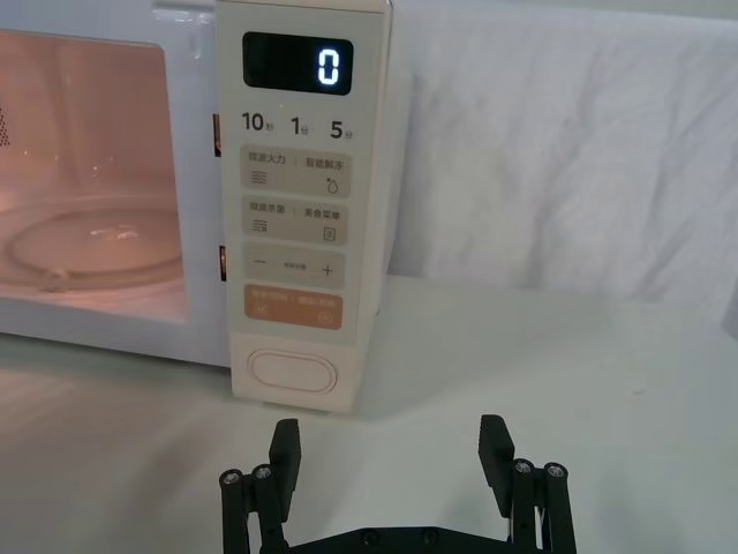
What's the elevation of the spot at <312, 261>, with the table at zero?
Its height is 4.6 inches.
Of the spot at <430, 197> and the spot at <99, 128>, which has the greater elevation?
It's the spot at <99, 128>.
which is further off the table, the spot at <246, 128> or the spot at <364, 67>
The spot at <364, 67> is higher.
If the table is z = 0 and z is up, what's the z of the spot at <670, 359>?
Its height is 0.0 inches.
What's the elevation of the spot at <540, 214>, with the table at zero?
Its height is 2.6 inches.
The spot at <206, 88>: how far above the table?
It's 7.9 inches up.
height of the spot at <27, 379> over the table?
It's 0.0 inches up.
